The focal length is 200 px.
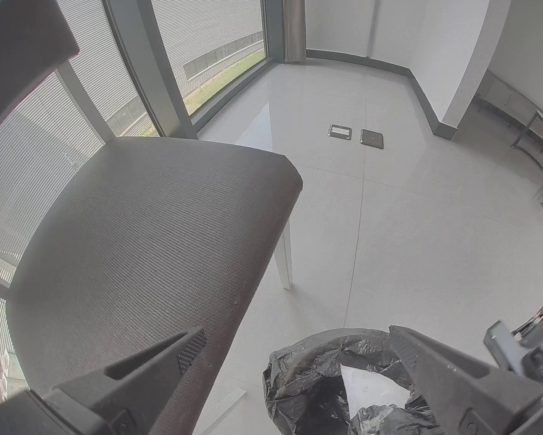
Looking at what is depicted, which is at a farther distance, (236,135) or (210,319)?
(236,135)

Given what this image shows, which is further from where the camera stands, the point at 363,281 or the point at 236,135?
the point at 236,135

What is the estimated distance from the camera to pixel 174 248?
152 millimetres

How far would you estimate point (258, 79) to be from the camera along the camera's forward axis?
1.46m

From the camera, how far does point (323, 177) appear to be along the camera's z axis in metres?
0.79

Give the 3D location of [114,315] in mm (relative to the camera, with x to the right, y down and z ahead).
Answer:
(-129, 75, 125)

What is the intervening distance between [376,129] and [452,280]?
0.86 meters

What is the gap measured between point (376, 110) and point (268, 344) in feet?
4.57

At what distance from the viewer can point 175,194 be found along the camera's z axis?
0.19 meters

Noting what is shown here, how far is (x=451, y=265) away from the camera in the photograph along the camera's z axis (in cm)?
51.9

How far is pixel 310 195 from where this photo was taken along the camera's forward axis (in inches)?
29.08

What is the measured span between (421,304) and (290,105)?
1235mm

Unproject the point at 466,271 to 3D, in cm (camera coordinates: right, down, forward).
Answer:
(70.5, 18.4, 49.5)

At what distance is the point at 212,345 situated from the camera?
0.383 feet

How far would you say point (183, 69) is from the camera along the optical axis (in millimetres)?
875

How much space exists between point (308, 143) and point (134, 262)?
0.91 metres

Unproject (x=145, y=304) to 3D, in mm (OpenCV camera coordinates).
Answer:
(-97, 64, 128)

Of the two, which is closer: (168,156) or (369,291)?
(168,156)

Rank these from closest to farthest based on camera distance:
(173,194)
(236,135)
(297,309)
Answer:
1. (173,194)
2. (297,309)
3. (236,135)

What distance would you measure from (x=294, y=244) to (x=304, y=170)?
0.35 metres

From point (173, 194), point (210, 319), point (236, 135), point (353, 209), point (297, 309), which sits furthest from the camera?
point (236, 135)

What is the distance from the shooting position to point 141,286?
5.37 inches

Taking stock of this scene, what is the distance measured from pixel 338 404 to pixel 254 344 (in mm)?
275
